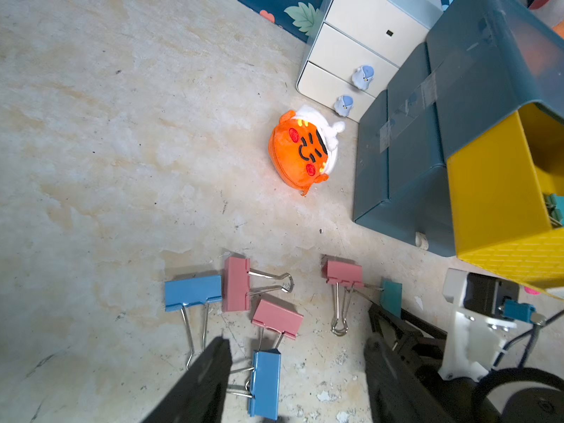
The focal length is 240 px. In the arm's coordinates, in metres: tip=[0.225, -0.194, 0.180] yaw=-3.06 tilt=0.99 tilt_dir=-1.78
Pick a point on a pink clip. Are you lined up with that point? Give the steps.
Pink clip: at (274, 318)
Spot straight below the gripper: (234, 341)
Offset right in the picture ≈ 0.037 m
Offset up in the picture ≈ 0.020 m
Picture right, in the arm's axes = (cos(yaw), sin(yaw)) = (cos(-3.06), sin(-3.06)) = (-0.997, -0.082)
Picture up, in the arm's axes = (-sin(yaw), cos(yaw)) = (0.082, -0.997)
Move = offset right × picture right + offset up × picture up = 0.037 × (-0.997, -0.082) + 0.020 × (0.082, -0.997) = (-0.035, -0.023) m
New position = tip + move = (0.225, -0.194) + (-0.035, -0.023) = (0.190, -0.217) m
Distance to move = √((-0.035)² + (-0.023)²) = 0.042 m
Lined up (within 0.02 m)? 0.042 ≥ 0.02, so no
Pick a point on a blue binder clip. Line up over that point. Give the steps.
Blue binder clip: at (187, 293)
Spot straight below the gripper: (234, 341)
Offset right in the picture ≈ -0.051 m
Offset up in the picture ≈ 0.039 m
Picture right, in the arm's axes = (cos(yaw), sin(yaw)) = (cos(-3.06), sin(-3.06)) = (-0.997, -0.082)
Picture up, in the arm's axes = (-sin(yaw), cos(yaw)) = (0.082, -0.997)
Move = offset right × picture right + offset up × picture up = -0.051 × (-0.997, -0.082) + 0.039 × (0.082, -0.997) = (0.054, -0.035) m
New position = tip + move = (0.225, -0.194) + (0.054, -0.035) = (0.279, -0.229) m
Distance to move = √(0.054² + (-0.035)²) = 0.064 m
Lined up to begin with (within 0.02 m)? 0.064 ≥ 0.02, so no
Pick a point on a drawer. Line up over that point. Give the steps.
Drawer: at (337, 53)
Spot straight below the gripper: (234, 341)
Offset right in the picture ≈ 0.095 m
Offset up in the picture ≈ 0.358 m
Picture right, in the arm's axes = (cos(yaw), sin(yaw)) = (cos(-3.06), sin(-3.06)) = (-0.997, -0.082)
Picture up, in the arm's axes = (-sin(yaw), cos(yaw)) = (0.082, -0.997)
Move = offset right × picture right + offset up × picture up = 0.095 × (-0.997, -0.082) + 0.358 × (0.082, -0.997) = (-0.065, -0.365) m
New position = tip + move = (0.225, -0.194) + (-0.065, -0.365) = (0.160, -0.559) m
Distance to move = √((-0.065)² + (-0.365)²) = 0.371 m
Lined up to begin with (within 0.02 m)? 0.371 ≥ 0.02, so no
